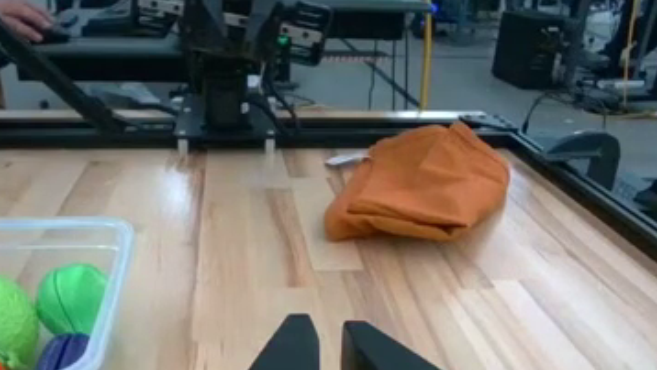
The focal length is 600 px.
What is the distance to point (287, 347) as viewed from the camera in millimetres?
89

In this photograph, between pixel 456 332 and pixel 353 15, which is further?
pixel 353 15

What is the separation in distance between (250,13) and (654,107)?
14.767ft

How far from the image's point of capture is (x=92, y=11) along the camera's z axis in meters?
1.184

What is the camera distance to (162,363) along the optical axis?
14.00 inches

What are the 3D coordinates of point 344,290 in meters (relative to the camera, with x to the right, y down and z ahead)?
(0.011, 0.081, 0.454)

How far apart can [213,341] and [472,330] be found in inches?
7.07

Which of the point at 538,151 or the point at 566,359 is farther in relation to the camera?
the point at 538,151

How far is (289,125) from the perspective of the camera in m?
0.797

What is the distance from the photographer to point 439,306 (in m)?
0.443

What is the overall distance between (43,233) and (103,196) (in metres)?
0.212

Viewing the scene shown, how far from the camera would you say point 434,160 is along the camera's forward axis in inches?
25.26

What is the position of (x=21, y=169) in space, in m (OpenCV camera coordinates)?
(-0.345, -0.019, 0.636)

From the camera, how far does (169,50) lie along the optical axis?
1.026m

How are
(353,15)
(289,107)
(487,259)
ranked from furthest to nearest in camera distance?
(353,15)
(289,107)
(487,259)

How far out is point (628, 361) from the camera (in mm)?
402

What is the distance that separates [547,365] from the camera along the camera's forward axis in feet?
1.279

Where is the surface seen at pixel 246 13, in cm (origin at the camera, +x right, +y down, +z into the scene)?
(-7.9, -16.2, 57.6)

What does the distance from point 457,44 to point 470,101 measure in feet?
5.733

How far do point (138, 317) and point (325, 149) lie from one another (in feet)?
1.350

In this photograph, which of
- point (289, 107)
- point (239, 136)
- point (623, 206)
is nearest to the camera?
point (623, 206)

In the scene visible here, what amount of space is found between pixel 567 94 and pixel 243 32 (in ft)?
14.301

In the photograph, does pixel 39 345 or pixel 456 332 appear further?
pixel 456 332
